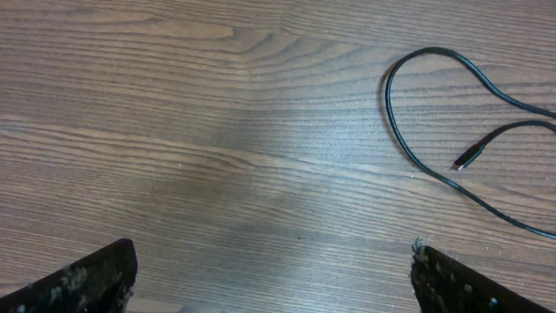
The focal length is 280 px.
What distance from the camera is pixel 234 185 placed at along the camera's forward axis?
28.3 cm

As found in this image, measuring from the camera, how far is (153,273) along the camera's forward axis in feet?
0.929

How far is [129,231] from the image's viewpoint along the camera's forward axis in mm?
284

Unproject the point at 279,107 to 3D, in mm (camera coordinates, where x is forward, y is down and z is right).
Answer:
(284, -50, 0)

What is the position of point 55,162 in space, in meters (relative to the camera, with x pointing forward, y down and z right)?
(0.286, 0.005, -0.229)

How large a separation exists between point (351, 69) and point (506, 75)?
6.14 inches

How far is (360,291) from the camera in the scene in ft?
0.920

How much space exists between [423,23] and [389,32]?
3.6 cm

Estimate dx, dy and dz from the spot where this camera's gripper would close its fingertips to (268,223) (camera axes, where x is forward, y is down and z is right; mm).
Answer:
(187, 32, -9)

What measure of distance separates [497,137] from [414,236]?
0.423ft

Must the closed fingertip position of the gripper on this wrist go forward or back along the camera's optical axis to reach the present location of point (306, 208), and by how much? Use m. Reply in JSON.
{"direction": "forward", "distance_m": 0.187}

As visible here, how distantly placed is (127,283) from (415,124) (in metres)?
0.277

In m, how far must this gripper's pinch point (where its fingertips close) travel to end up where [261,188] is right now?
0.188

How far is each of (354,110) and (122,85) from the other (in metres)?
0.236

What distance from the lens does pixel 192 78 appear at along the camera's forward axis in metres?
0.285

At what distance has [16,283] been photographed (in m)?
0.285

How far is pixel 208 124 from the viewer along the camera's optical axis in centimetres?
28.4

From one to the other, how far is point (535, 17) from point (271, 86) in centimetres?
27.4

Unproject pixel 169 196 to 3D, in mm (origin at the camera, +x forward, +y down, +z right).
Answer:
(284, 39, -110)

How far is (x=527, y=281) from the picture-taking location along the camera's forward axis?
0.278m

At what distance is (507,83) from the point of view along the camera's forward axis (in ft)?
0.923

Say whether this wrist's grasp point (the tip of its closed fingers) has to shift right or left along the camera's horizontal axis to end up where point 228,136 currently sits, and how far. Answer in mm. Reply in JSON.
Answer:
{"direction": "left", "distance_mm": 50}
